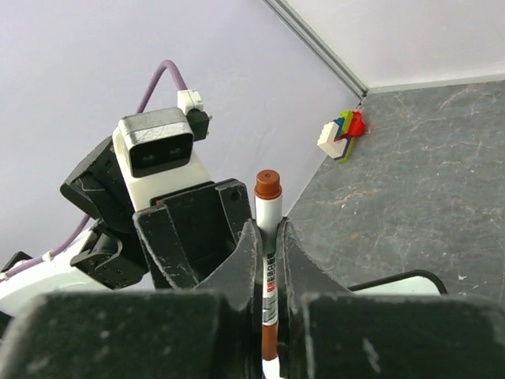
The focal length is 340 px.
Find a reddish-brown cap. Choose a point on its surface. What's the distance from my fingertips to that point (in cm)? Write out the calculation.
Where the fingertips would meet: at (272, 229), depth ≈ 15.0 cm
Reddish-brown cap: at (267, 187), depth ≈ 12.0 cm
Ahead = object depth − fingertip depth = 12.0 − 15.0 = -3.0 cm
Right of the fingertips ≈ -0.2 cm
Down from the fingertips ≈ -1.8 cm
Distance = √(ahead² + right² + down²) = √((-3.0)² + (-0.2)² + (-1.8)²) = 3.5 cm
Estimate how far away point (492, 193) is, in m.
0.490
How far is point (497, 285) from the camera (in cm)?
41.7
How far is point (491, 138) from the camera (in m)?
0.541
